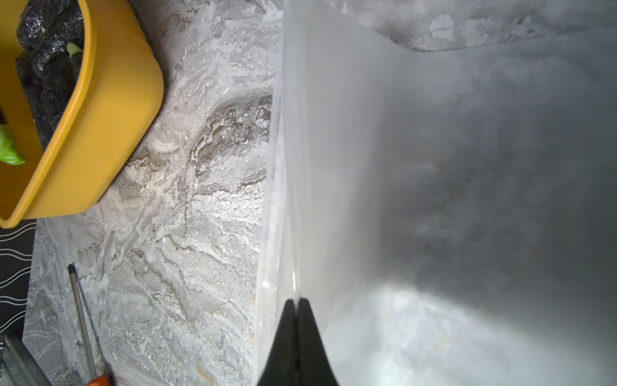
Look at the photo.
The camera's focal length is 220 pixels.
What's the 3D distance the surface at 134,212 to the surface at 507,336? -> 322mm
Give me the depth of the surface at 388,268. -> 131mm
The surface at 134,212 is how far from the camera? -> 243mm
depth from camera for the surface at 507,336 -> 106mm
